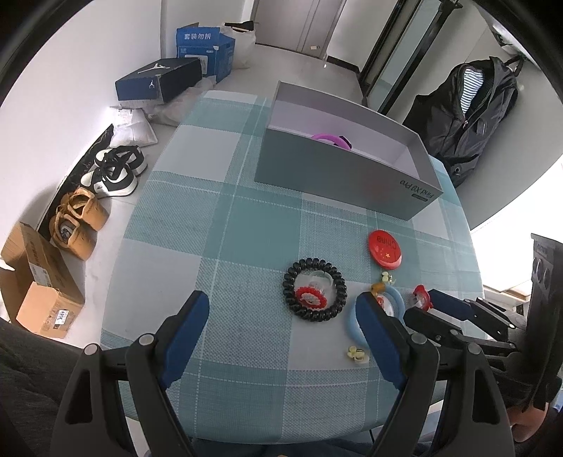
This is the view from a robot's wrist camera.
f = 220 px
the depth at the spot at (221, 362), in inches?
Approximately 5 inches
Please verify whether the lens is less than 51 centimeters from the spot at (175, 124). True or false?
False
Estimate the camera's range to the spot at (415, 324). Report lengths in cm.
Approximately 14 centimeters
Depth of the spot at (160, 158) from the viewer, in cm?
Approximately 18 centimeters
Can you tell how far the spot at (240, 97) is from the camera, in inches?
Approximately 10 inches
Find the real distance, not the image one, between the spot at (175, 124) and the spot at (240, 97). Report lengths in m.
Approximately 0.67 meters
